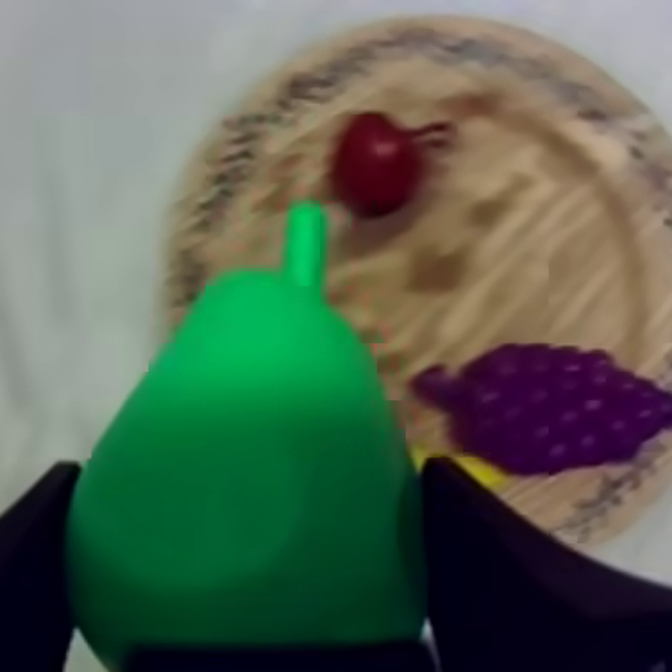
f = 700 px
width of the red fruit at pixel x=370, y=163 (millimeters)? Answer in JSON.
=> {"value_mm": 48}
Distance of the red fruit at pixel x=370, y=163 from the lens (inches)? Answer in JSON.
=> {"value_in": 13.5}
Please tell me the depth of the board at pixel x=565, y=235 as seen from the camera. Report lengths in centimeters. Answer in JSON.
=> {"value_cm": 35.4}
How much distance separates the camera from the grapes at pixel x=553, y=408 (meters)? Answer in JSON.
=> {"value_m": 0.311}
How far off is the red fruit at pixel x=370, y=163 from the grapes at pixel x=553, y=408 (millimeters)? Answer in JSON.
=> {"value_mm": 154}
